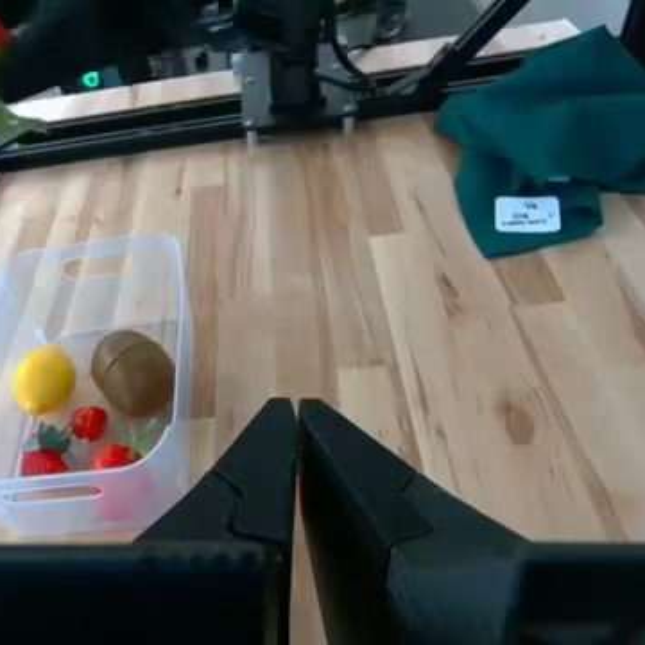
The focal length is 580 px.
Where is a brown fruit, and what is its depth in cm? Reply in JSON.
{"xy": [133, 369], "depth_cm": 39.7}
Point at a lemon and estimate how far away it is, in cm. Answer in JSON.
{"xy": [45, 373], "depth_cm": 42.5}
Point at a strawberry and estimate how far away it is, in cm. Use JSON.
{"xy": [90, 418], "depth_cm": 41.2}
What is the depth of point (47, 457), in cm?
39.3
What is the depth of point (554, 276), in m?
0.454
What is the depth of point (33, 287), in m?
0.543
